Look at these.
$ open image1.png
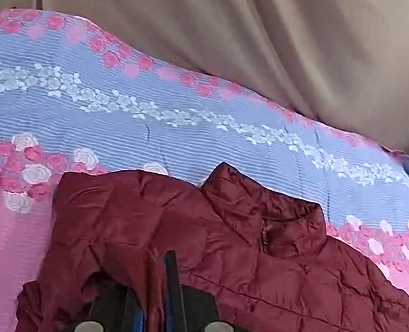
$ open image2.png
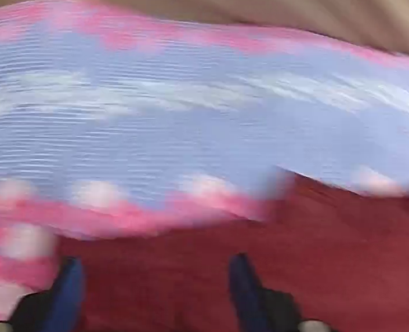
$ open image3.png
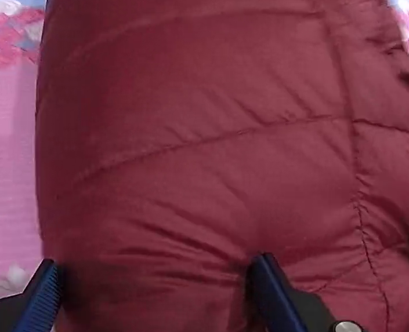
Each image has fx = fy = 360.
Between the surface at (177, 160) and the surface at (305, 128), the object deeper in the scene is the surface at (305, 128).
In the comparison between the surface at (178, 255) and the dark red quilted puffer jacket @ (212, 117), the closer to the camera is the surface at (178, 255).
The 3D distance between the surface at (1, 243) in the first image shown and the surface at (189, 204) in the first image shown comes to 22 centimetres.
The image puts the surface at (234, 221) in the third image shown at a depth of 12 centimetres.
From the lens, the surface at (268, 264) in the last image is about 11 centimetres away.
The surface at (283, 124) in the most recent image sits 14 centimetres from the camera.
